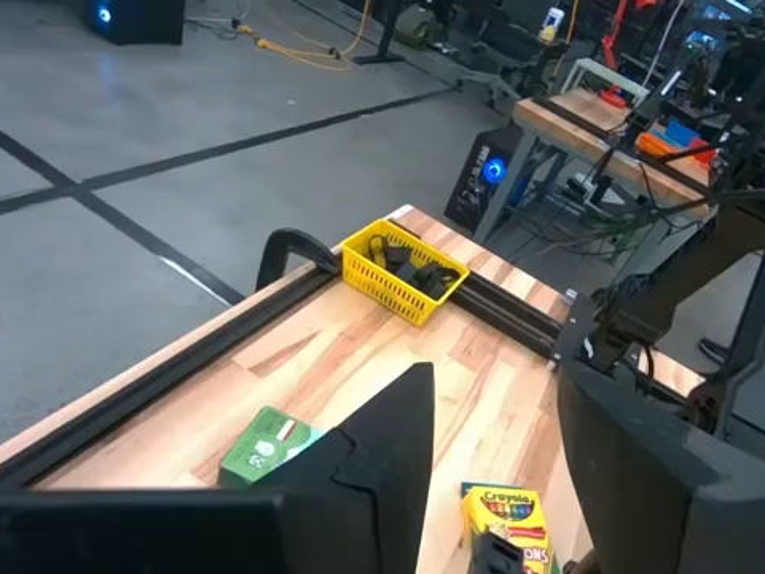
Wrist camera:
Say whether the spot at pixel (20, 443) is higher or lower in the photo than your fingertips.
The spot at pixel (20, 443) is lower in the photo.
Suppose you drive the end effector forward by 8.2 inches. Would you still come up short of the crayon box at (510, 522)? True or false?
true
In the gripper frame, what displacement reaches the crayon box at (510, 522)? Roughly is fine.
It's 4 centimetres to the right, 31 centimetres down and 28 centimetres forward.
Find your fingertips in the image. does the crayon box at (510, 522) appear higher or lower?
In the image, the crayon box at (510, 522) appears lower than the fingertips.
